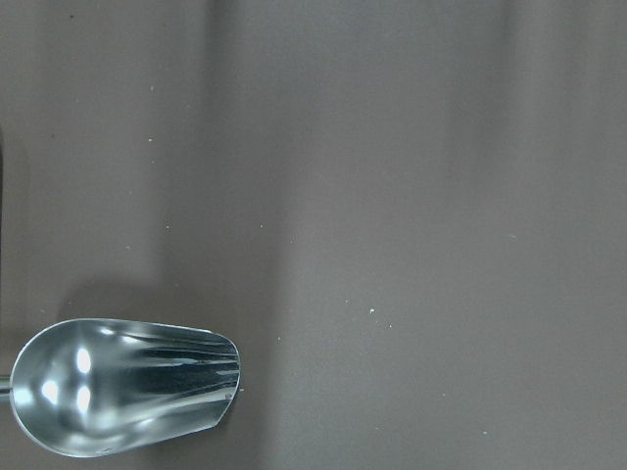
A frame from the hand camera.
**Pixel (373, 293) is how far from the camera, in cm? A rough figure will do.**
32 centimetres

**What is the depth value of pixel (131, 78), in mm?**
324 millimetres

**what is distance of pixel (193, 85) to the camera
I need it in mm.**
320 millimetres

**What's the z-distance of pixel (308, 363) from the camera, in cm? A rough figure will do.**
33 centimetres

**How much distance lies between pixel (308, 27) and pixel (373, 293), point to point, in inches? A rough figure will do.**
7 inches

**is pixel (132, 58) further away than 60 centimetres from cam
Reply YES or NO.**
NO

